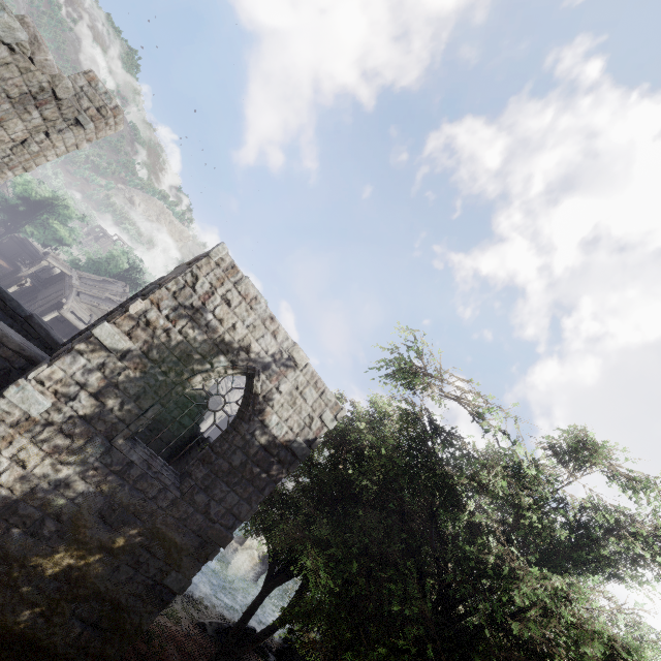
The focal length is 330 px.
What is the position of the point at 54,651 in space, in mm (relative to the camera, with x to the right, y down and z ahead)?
(-5705, 6622, 6824)

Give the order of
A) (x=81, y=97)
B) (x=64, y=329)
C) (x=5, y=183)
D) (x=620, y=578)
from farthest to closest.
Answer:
(x=5, y=183)
(x=64, y=329)
(x=81, y=97)
(x=620, y=578)

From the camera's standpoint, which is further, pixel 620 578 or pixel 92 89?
pixel 92 89

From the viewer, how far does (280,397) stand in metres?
9.03

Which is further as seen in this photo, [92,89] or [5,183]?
[5,183]

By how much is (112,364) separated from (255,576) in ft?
109

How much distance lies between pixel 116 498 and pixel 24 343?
3.90m

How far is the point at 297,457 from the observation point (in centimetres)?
945

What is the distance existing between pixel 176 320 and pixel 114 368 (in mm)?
1554

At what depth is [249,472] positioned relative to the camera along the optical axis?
345 inches

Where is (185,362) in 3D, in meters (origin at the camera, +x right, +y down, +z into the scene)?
(-3.37, 0.73, 7.66)

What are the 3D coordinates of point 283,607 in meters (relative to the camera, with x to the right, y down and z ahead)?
(-1.34, 7.89, 9.40)

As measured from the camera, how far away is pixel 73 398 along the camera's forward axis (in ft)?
21.7

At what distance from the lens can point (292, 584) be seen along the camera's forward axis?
3578cm

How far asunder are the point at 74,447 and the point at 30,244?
188ft

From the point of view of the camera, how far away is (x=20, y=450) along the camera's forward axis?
20.5 feet

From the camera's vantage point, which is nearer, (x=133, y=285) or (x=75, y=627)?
(x=75, y=627)

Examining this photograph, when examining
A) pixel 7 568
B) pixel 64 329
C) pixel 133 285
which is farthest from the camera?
pixel 133 285

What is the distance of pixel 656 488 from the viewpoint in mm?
6133

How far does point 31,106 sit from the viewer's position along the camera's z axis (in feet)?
27.6

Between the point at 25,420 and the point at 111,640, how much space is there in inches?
212

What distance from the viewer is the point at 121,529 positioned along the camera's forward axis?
728cm

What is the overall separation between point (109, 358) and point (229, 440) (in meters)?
3.35
